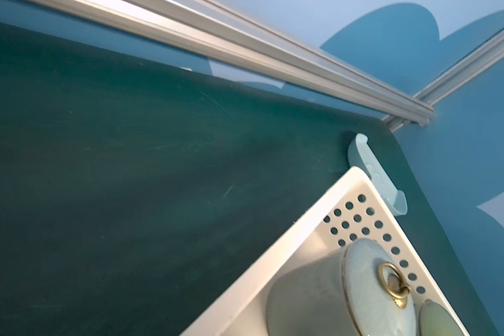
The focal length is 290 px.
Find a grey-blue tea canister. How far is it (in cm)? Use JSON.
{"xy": [341, 318], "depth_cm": 17.4}
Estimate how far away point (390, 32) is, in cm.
40.6
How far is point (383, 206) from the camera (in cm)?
28.4
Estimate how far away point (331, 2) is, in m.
0.311
